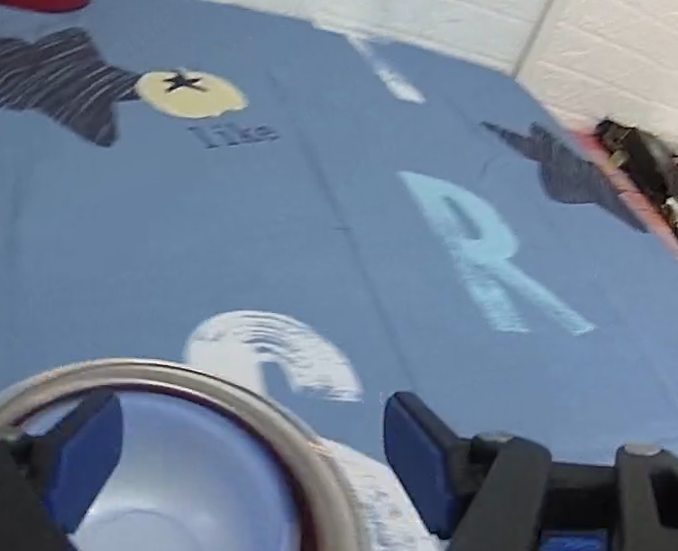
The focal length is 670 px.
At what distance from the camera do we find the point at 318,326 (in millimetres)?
438

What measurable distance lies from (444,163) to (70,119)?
1.234 feet

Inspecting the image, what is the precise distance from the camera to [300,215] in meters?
0.525

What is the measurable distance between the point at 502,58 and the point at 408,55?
0.208 meters

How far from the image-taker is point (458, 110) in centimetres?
82.4

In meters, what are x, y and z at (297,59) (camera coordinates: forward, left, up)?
(0.773, 0.046, 0.257)

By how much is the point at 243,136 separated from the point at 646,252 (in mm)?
466

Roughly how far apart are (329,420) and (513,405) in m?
0.141

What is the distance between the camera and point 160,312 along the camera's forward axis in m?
0.396

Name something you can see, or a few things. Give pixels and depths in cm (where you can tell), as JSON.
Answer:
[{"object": "light blue bowl", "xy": [187, 491]}, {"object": "blue tablecloth", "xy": [251, 229], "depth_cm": 48.9}]

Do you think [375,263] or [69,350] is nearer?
[69,350]

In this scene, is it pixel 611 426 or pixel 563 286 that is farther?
pixel 563 286

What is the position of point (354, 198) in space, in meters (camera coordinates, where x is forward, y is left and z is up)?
(0.572, -0.014, 0.065)

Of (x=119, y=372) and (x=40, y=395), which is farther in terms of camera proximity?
(x=119, y=372)

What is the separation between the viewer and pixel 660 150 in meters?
1.129

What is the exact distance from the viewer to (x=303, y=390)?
1.283ft

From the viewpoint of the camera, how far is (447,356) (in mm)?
459

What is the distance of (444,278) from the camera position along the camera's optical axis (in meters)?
0.530
